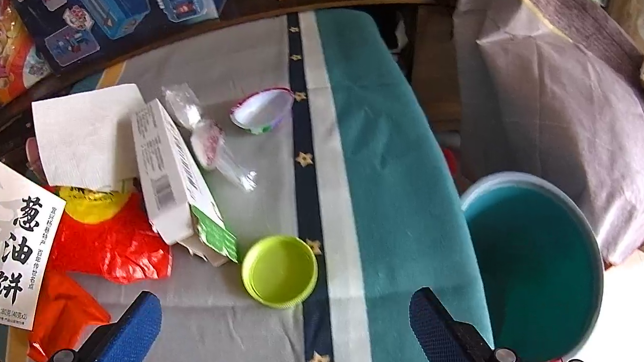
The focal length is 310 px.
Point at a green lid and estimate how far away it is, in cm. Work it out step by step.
Location: (280, 270)
Endpoints: (241, 271), (318, 271)
Size in pixels = 318 - 241 = 77 px
Actual size ≈ 5.9 cm
Distance = focal length × actual size / size in pixels = 310 × 5.9 / 77 = 23.8 cm
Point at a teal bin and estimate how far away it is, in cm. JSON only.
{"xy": [533, 265], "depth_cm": 34.8}
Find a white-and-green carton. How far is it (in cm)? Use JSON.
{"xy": [174, 181], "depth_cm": 21.0}
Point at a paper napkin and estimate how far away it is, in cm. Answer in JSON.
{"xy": [87, 138], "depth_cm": 26.3}
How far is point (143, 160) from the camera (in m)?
0.228
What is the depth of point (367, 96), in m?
0.319
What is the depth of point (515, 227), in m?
0.354
